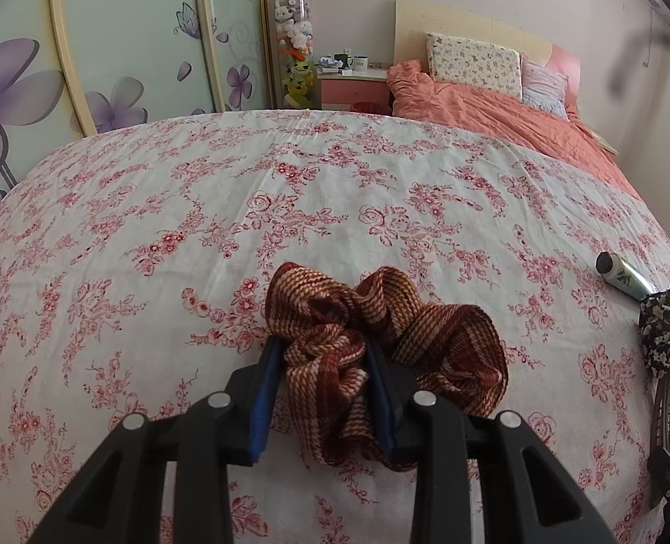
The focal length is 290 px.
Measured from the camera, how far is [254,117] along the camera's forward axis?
0.304 m

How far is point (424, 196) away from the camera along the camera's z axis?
0.660ft

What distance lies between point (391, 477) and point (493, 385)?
0.052m

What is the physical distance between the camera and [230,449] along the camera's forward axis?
0.059 meters

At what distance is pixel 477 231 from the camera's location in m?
0.179

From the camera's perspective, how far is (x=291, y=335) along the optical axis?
106 mm

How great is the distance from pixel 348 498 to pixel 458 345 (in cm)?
7.2

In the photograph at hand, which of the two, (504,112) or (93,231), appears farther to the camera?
(504,112)

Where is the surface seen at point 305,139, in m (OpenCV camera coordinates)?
(-0.027, -0.128, 0.259)

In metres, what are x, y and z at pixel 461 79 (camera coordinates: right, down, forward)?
(0.784, -1.171, 1.372)

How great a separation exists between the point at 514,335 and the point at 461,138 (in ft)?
0.784

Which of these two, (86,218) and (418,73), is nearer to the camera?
(86,218)

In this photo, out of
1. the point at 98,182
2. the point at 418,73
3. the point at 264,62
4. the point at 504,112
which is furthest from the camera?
the point at 264,62

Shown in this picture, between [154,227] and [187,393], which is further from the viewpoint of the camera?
[154,227]

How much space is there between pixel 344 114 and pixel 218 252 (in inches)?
9.40

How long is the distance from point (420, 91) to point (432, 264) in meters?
1.388

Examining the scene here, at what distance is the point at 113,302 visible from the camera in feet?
0.451

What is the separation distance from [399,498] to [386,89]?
183.1 centimetres

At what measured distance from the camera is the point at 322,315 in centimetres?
10.7

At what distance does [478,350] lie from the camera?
0.096 m

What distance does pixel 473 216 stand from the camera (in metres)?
0.189

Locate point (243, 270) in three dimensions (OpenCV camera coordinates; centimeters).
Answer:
(-5.0, -0.1, 15.4)

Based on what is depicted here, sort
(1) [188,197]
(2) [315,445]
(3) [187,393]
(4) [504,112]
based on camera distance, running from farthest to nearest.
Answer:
(4) [504,112], (1) [188,197], (3) [187,393], (2) [315,445]
